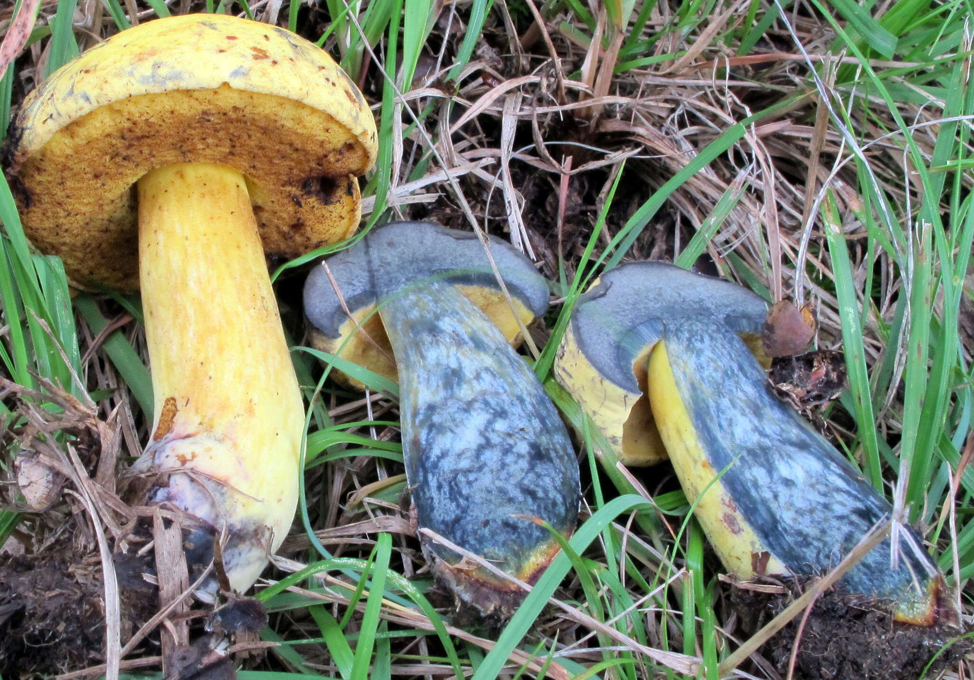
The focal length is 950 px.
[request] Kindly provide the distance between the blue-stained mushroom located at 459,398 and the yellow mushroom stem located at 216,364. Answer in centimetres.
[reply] approximately 5.6 cm
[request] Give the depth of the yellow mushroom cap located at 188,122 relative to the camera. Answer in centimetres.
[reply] approximately 20.4 cm
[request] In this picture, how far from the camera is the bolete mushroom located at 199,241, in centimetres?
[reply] approximately 22.4 cm
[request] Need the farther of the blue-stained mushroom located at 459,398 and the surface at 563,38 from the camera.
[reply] the surface at 563,38
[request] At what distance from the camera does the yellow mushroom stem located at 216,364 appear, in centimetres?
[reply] approximately 21.5 cm
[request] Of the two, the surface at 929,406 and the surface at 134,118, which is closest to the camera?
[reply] the surface at 134,118
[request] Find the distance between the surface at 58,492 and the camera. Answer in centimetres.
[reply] approximately 19.7 cm
